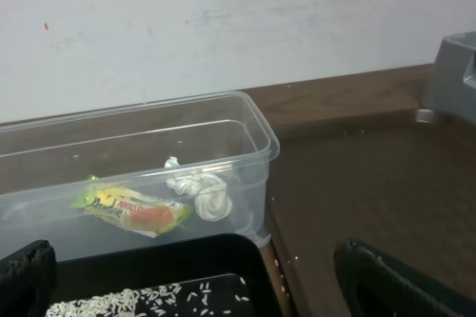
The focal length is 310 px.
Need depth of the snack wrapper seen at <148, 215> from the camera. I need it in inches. 10.4
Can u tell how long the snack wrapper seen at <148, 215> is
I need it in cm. 8.9
